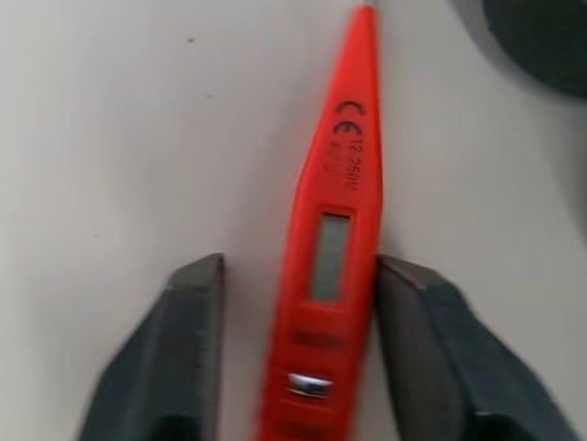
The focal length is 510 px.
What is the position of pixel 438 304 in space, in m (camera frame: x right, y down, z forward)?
(0.024, 0.014, 0.086)

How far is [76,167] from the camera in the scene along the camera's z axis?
0.344 ft

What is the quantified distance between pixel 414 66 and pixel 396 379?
6.4 centimetres

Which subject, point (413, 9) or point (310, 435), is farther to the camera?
point (413, 9)

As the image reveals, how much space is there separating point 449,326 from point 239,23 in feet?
0.252

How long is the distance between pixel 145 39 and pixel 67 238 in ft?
0.153

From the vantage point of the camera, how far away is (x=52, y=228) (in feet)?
0.332

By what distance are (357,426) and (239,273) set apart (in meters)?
0.037

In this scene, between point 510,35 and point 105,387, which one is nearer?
point 105,387

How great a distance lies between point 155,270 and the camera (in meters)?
0.099

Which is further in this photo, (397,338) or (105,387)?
(397,338)

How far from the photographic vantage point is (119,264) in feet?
0.327

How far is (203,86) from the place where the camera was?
110 millimetres

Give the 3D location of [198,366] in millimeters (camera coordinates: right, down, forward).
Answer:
(-13, 21, 71)

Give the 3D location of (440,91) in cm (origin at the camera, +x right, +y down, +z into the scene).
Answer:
(3.0, -2.7, 10.9)

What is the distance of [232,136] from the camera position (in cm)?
10.7

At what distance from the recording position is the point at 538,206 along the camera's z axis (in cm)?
10.4

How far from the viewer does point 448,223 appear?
10.2 cm

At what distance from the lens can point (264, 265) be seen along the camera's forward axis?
10.0cm

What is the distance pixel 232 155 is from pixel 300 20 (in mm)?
34

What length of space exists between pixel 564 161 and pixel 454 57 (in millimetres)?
31
